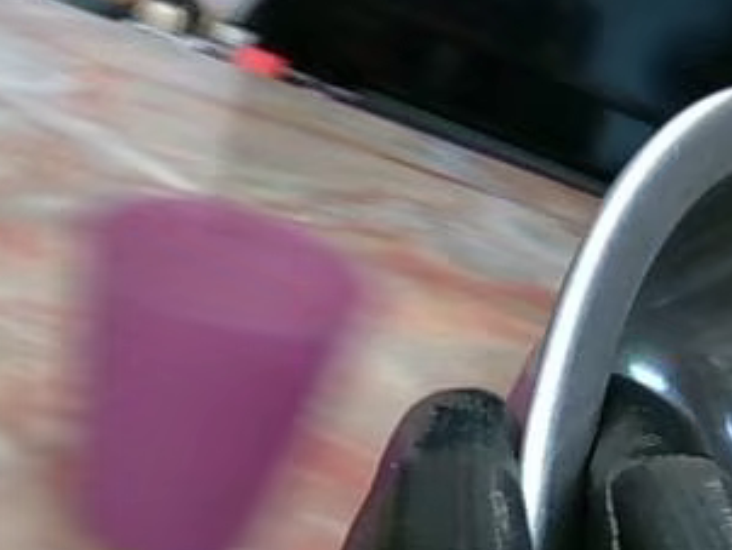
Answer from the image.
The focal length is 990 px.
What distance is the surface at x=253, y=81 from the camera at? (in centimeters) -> approximately 89.5 centimeters
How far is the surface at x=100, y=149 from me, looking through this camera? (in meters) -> approximately 0.585 meters
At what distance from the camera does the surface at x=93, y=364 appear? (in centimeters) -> approximately 23.7 centimeters
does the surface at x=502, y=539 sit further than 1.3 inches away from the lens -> yes
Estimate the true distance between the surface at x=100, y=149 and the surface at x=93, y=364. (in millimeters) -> approximately 370 millimeters
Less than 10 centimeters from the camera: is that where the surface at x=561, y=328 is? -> yes
